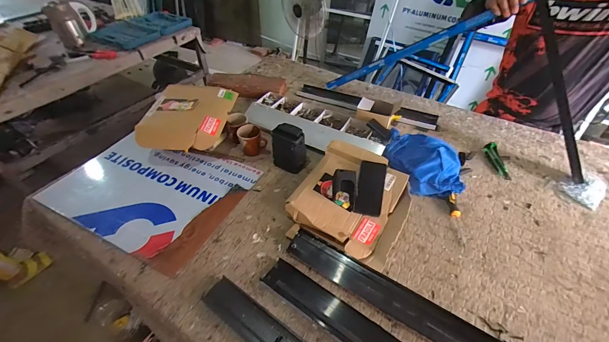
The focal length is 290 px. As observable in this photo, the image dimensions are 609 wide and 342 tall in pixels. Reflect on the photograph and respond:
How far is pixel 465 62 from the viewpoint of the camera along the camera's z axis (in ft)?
7.66

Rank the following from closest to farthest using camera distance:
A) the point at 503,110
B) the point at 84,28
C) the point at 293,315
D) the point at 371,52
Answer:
the point at 293,315 → the point at 503,110 → the point at 84,28 → the point at 371,52

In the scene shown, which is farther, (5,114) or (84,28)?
(84,28)

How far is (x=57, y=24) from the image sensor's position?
1.75m

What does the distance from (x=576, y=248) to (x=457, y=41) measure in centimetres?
197.4

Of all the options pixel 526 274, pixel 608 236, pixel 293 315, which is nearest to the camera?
pixel 293 315

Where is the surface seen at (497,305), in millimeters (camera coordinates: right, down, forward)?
(431, 301, 657)

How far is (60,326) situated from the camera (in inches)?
51.92

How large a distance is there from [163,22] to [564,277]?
8.188 feet

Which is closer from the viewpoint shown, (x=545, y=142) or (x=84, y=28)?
(x=545, y=142)

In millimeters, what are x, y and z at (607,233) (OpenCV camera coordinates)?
(815, 169, 790)

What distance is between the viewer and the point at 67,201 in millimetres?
936

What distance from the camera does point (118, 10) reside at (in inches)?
85.99

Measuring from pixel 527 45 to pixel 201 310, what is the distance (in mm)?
1334

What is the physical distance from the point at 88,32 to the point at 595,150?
2.54m

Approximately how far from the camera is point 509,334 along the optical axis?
24.16 inches

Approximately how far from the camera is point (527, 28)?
3.380ft

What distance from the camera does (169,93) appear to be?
107.3 centimetres

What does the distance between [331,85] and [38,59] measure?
1580mm

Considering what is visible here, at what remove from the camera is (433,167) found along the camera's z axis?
2.818ft

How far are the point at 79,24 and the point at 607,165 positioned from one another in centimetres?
263.2

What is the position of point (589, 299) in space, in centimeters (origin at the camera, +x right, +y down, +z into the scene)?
(64.3, 29.2, 66.5)

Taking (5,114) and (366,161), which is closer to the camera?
(366,161)
